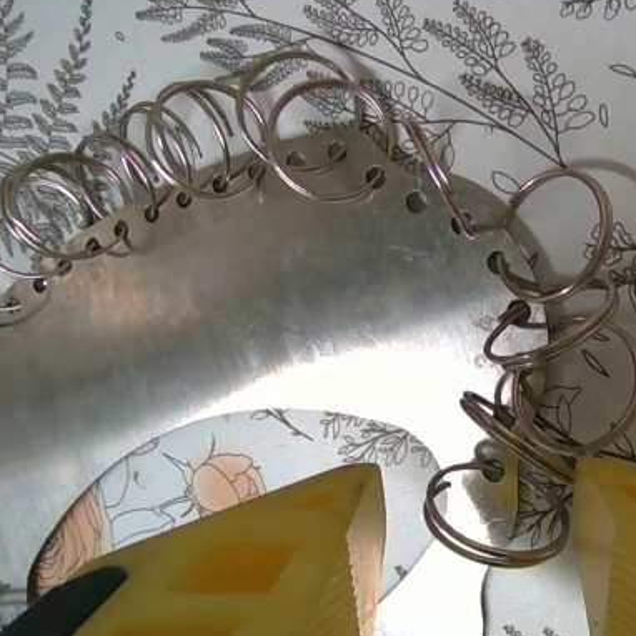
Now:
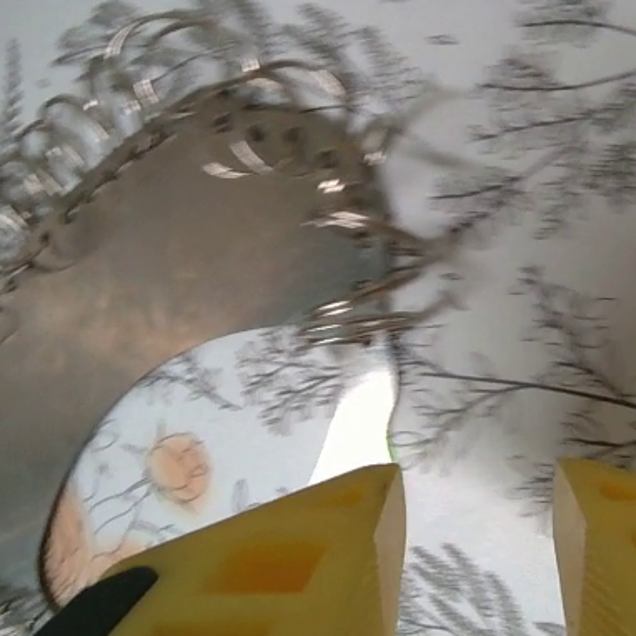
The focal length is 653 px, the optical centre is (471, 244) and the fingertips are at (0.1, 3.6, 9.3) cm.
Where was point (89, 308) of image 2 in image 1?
[145, 302]
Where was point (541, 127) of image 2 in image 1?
out of view
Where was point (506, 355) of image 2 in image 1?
out of view
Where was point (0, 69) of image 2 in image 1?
[67, 11]
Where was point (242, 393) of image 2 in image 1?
[321, 423]
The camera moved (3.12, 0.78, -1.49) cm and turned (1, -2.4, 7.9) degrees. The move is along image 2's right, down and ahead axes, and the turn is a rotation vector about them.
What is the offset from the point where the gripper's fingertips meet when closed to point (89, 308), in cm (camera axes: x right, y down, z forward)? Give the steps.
Match in image 1: (145, 302)
Lens distortion: small
Corrected for the turn = (145, 302) rotated by (-1, 2.4, -7.9) degrees = (189, 354)
Shift in x = 189 - 89 = 100 px
Pixels from centre = 189 - 471 = -282 px
Depth = (focal length × move right - pixels from centre × move ahead) / shift = (653 × 3.12 - (-282) × (-1.49)) / 100 = (2037.36 - 420.18) / 100 = 1617.18 / 100 = 16.2 cm
Right of the camera = (x - centre x) × depth / focal length = (89 - 471) × 16.2 / 653 = -9.5 cm
Down from the camera = (y - centre y) × depth / focal length = (308 - 244) × 16.2 / 653 = 1.6 cm
From the fingertips = (right, down, depth) - fingertips = (-9.5, 1.6, 16.2) - (0.1, 3.6, 9.3) = (-9.6, -2.0, 6.9) cm
Between the fingers? no
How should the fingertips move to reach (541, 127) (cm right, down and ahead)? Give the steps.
Match in image 1: out of view, so can't triangulate
Depth ≈ 11.5 cm
Right of the camera = (x - centre x) × depth / focal length = (541 - 471) × 11.5 / 653 = 1.2 cm
Down from the camera = (y - centre y) × depth / focal length = (127 - 244) × 11.5 / 653 = -2.1 cm
From the fingertips = (right, down, depth) - fingertips = (1.2, -2.1, 11.5) - (0.1, 3.6, 9.3) = (1.1, -5.7, 2.2) cm
Between the fingers? no
